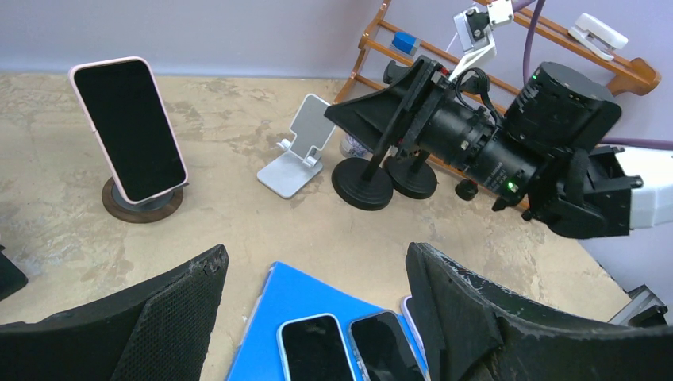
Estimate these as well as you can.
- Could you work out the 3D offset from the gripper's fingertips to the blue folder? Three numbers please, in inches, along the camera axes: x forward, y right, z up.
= [10.5, -1.9, -4.0]
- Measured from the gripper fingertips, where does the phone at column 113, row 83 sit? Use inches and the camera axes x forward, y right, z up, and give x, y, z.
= [7.6, -8.8, 5.4]
